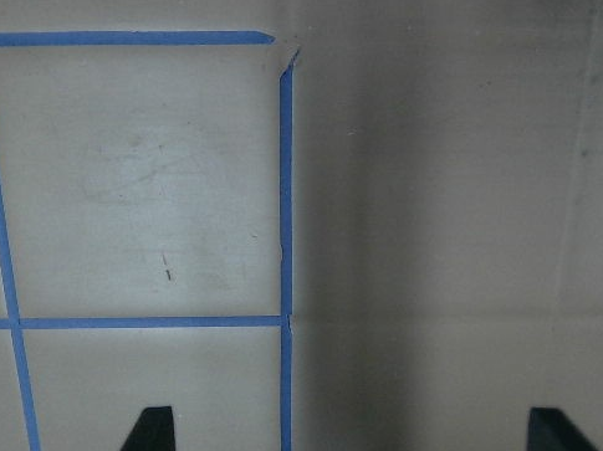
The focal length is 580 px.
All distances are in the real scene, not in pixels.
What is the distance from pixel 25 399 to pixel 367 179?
37.6 centimetres

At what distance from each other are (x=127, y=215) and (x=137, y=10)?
0.163m

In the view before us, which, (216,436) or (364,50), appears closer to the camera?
(364,50)

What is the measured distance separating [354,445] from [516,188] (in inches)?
11.28

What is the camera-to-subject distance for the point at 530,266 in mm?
511

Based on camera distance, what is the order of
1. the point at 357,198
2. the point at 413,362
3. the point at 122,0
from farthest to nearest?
1. the point at 413,362
2. the point at 357,198
3. the point at 122,0

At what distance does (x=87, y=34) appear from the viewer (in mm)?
444

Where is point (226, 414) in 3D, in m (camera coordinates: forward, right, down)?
(0.548, -0.071, 0.179)

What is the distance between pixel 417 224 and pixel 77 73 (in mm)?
300

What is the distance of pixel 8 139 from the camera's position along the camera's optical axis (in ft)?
1.532

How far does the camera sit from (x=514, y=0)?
0.445 metres

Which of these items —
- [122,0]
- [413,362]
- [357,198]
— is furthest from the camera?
[413,362]

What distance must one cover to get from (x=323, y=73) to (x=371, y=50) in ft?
0.133

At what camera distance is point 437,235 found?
0.500 metres

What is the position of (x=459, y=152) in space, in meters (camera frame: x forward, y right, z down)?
(0.479, 0.130, -0.060)

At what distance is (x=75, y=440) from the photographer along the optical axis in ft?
1.814

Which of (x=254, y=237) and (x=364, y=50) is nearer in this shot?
(x=364, y=50)

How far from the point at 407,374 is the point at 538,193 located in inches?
7.92

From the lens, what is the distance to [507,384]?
0.547 metres

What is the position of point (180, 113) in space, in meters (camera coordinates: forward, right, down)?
(0.464, -0.096, -0.089)

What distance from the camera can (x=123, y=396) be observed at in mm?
540

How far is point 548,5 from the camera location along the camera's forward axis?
0.446 meters
